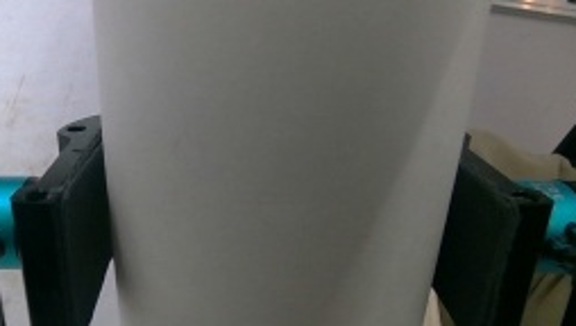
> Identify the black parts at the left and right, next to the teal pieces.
They are the jaws of a gripper.
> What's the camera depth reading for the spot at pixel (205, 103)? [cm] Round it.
6
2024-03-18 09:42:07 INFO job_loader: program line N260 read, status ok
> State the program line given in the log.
N260
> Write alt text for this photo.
A plain, pale object fills the middle of the view, with a black and teal gripper on both sides.
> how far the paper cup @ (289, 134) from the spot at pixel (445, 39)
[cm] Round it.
2
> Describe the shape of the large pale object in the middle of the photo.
It is rounded like a cylinder and narrows towards the bottom.
